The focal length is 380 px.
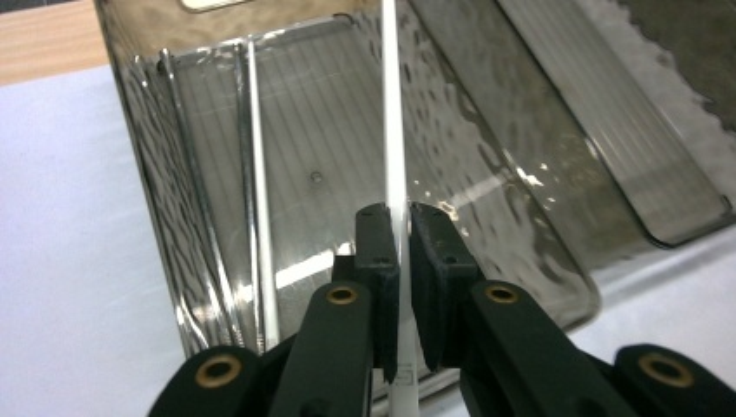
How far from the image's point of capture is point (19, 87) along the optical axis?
0.25 metres

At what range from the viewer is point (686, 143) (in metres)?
0.28

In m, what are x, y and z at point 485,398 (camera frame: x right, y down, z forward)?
(0.020, 0.032, 0.064)

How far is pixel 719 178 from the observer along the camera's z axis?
265 millimetres

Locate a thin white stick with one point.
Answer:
(394, 131)

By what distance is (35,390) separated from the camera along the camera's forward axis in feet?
0.61

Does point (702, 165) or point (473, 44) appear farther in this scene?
point (702, 165)

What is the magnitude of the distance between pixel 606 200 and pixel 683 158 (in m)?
0.16

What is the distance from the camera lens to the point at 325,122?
0.26 meters

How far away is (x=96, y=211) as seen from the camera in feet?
0.73

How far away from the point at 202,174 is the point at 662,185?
1.032ft

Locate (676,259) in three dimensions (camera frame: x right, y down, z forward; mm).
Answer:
(203, 33, 246)

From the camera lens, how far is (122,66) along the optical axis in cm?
18.0

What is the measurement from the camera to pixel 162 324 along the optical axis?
202 millimetres

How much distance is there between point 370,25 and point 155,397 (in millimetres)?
283

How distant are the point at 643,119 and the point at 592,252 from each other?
15.9 cm

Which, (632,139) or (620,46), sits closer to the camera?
(632,139)

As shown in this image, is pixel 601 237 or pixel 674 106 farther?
pixel 674 106
